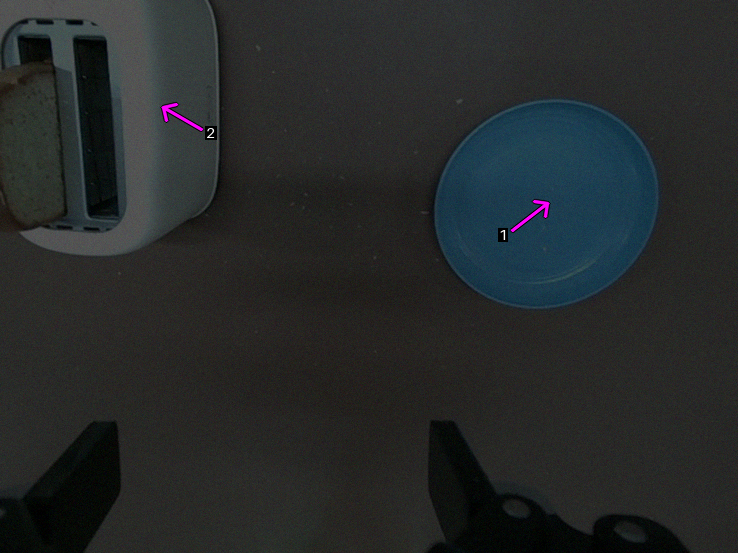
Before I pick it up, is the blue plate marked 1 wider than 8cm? Yep
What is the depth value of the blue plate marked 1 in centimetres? 49.7cm
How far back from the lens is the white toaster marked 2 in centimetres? 37.8cm
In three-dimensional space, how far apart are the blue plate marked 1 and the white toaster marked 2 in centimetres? 35.8cm
